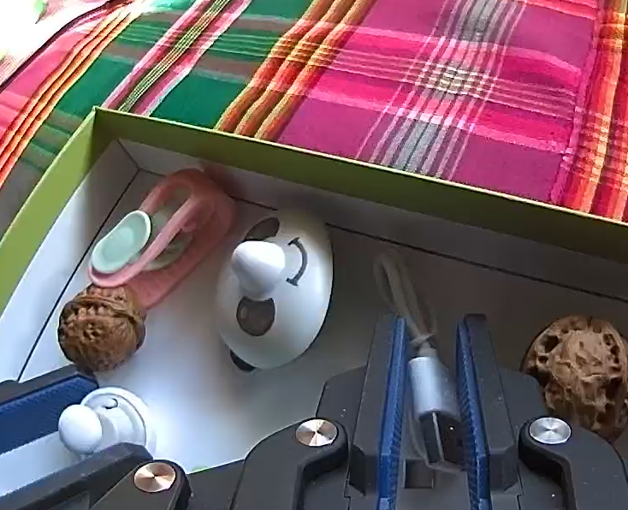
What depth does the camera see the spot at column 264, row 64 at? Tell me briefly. Around 8.2 inches.
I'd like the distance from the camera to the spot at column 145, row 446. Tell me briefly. Roughly 5.4 inches.
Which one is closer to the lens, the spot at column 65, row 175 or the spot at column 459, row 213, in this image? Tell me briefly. The spot at column 459, row 213, I think.
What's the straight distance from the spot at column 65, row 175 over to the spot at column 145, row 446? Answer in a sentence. They're about 3.6 inches apart.
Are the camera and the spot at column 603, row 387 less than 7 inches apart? Yes
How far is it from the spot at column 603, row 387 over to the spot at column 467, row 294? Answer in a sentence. The distance is about 1.9 inches.
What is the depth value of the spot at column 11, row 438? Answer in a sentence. The spot at column 11, row 438 sits about 4.9 inches away.
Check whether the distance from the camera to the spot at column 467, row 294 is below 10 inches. Yes
